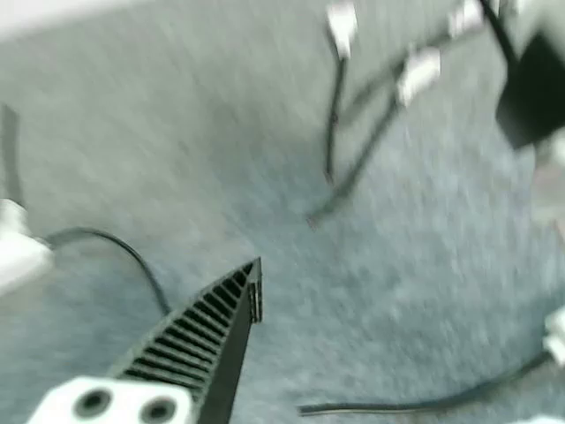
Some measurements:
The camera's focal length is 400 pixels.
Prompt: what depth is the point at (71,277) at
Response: roughly 283mm

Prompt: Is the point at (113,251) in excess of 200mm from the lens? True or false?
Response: true

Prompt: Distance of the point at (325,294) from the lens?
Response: roughly 236mm

